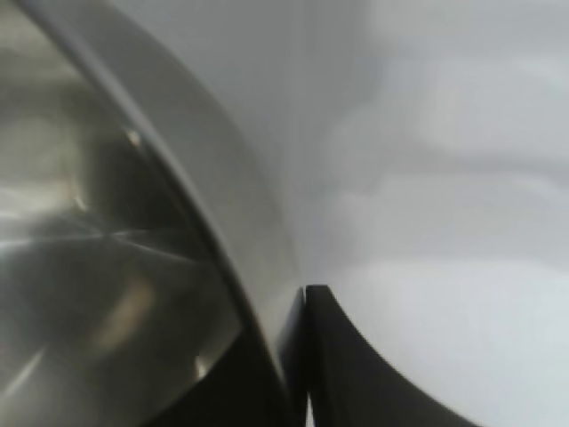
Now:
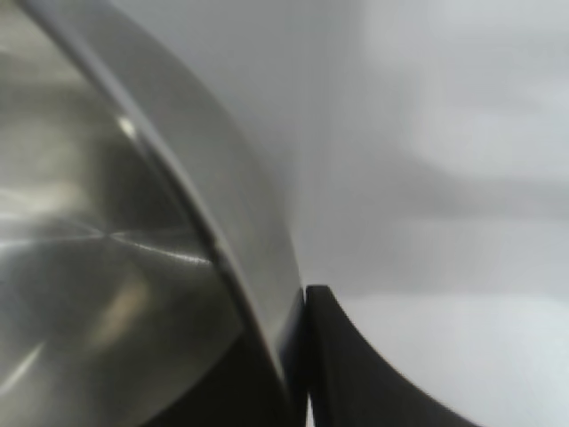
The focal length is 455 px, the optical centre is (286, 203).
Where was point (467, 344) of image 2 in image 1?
[341, 295]
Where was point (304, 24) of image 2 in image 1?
[196, 36]
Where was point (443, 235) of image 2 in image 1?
[316, 206]
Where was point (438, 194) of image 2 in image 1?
[310, 172]
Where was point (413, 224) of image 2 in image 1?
[294, 198]
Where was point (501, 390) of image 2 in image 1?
[370, 332]
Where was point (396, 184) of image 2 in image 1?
[278, 165]
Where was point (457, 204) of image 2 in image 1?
[325, 179]
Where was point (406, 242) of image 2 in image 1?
[290, 213]
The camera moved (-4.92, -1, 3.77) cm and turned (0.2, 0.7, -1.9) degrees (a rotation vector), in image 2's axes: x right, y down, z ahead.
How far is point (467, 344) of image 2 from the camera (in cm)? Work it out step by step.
Same point in image 1: (341, 295)
Lens distortion: small
With the camera's turn undone = (341, 295) rotated by (-0.2, -0.7, 1.9) degrees = (332, 298)
Shift in x = 332 - 467 = -135 px
Pixels from centre = 332 - 286 = 46 px
Depth = (focal length · move right - pixels from centre · move ahead) / shift = (455 · (-4.92) - 46 · 3.77) / (-135) = (-2238.6 - 173.42) / (-135) = -2412.02 / (-135) = 17.9 cm
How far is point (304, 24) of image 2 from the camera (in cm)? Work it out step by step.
Same point in image 1: (196, 36)
Lens distortion: small
With the camera's turn undone = (196, 36) rotated by (-0.2, -0.7, 1.9) degrees = (196, 34)
Shift in x = 196 - 304 = -108 px
Pixels from centre = 196 - 286 = -90 px
Depth = (focal length · move right - pixels from centre · move ahead) / shift = (455 · (-4.92) - (-90) · 3.77) / (-108) = (-2238.6 - (-339.3)) / (-108) = -1899.3 / (-108) = 17.6 cm
